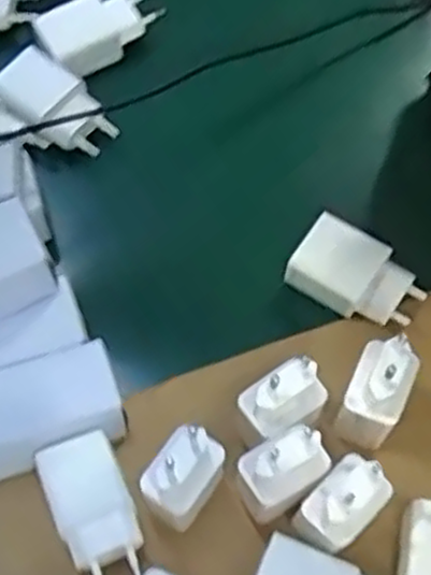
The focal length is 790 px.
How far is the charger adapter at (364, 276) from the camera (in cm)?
43.7
